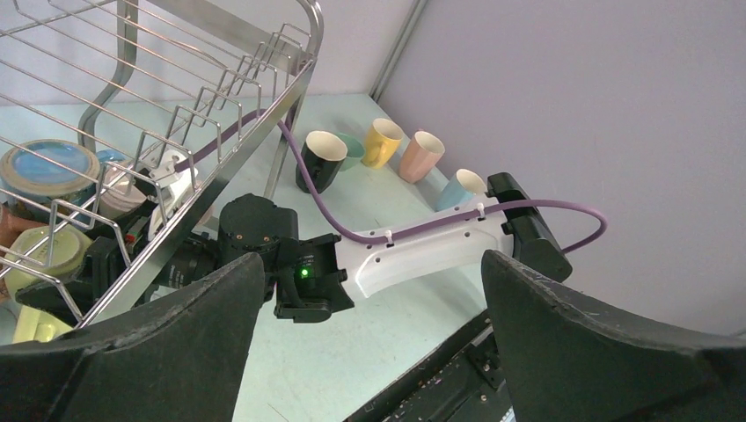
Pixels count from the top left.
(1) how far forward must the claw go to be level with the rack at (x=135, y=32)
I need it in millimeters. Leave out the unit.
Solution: 331
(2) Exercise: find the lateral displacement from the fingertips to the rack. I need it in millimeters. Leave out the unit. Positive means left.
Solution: 258
